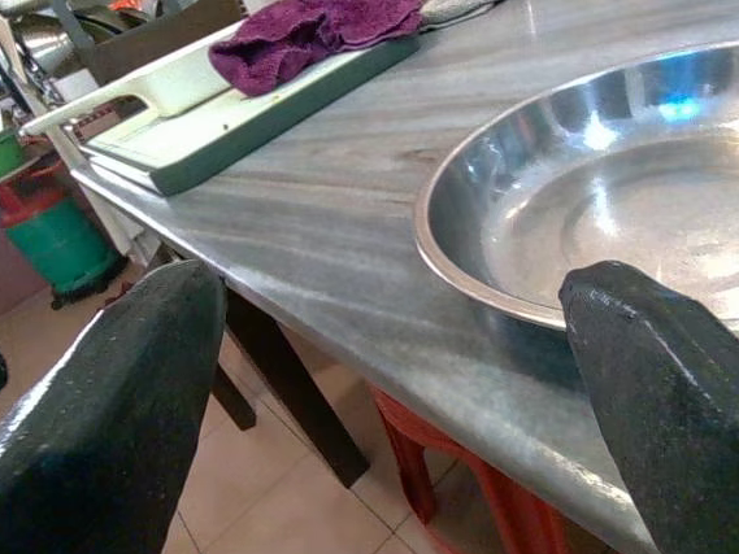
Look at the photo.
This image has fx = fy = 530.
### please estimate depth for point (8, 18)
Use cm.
Point (8, 18) sits 116.7 cm from the camera.

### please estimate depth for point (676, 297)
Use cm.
Point (676, 297) sits 7.3 cm from the camera.

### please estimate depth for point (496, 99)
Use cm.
Point (496, 99) sits 32.0 cm from the camera.

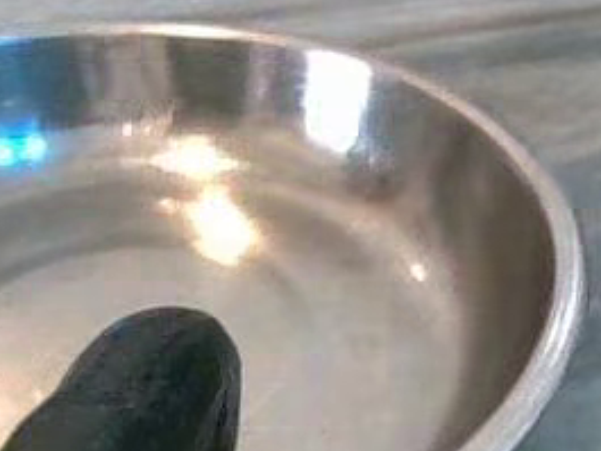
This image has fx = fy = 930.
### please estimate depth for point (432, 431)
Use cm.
Point (432, 431) sits 15.4 cm from the camera.

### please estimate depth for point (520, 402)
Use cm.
Point (520, 402) sits 12.7 cm from the camera.

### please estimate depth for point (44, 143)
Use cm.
Point (44, 143) sits 22.6 cm from the camera.

